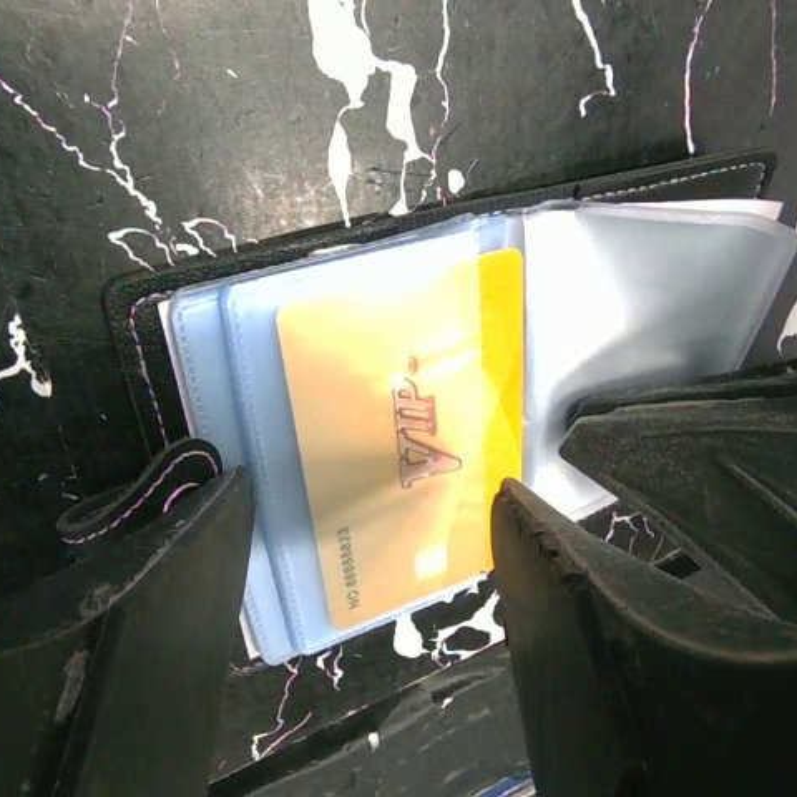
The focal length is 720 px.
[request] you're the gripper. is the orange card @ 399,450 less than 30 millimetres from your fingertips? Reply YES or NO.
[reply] YES.
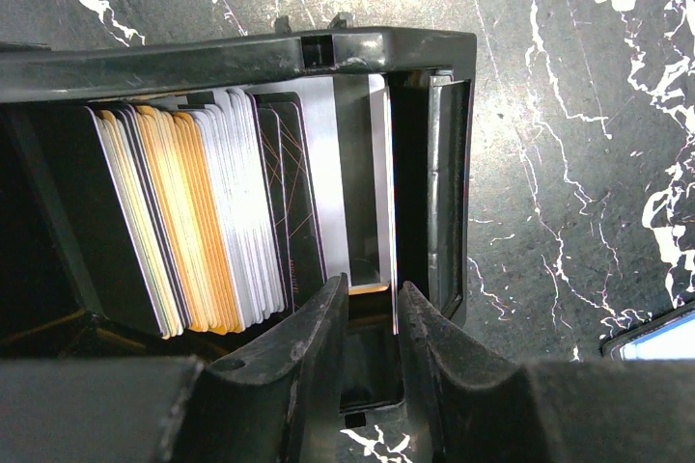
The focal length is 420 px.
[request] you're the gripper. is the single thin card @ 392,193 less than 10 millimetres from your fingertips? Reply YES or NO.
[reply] NO.
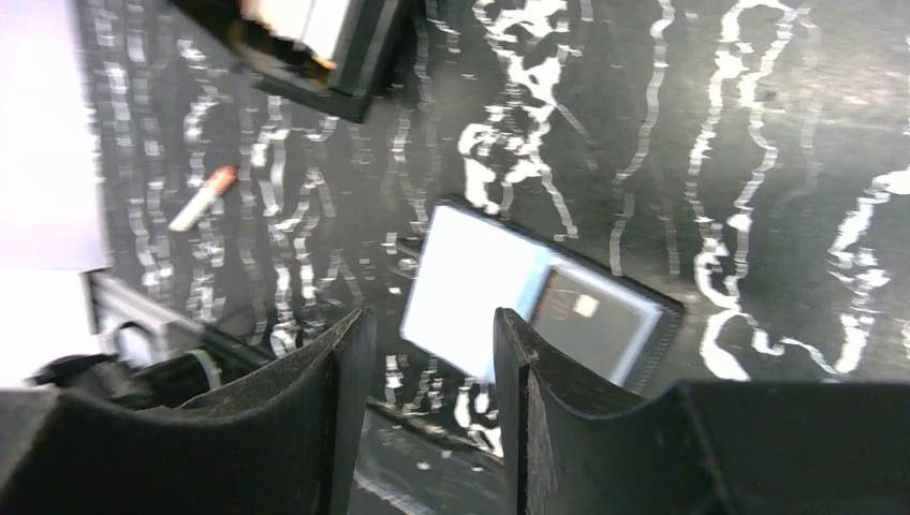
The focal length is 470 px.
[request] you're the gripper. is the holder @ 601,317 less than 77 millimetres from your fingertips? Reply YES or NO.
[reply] NO.
